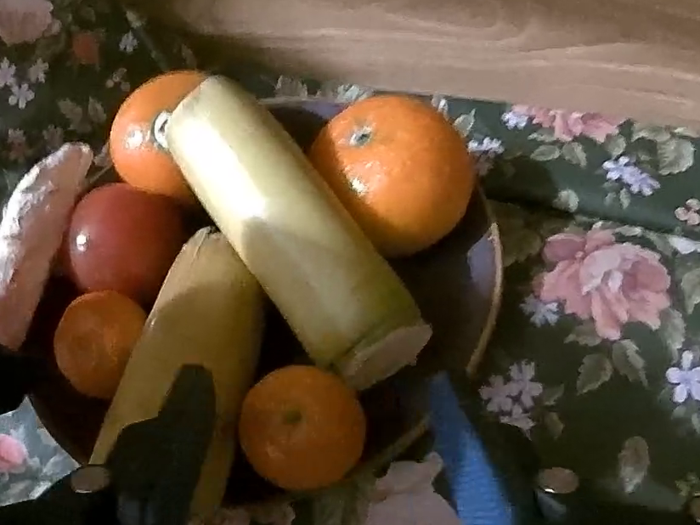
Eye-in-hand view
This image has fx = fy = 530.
After img = np.fliplr(img), which side of the smaller orange at (303, 426) is the reddish round fruit at (124, 239) on, left or right?
right
Suppose a coordinate system puts the reddish round fruit at (124, 239) at a lower x than the smaller orange at (303, 426). Toward which image side, left or right, does x increase?
right
Reading the photo row by row from the bottom, which of the reddish round fruit at (124, 239) or the smaller orange at (303, 426) would you reach first?
the smaller orange
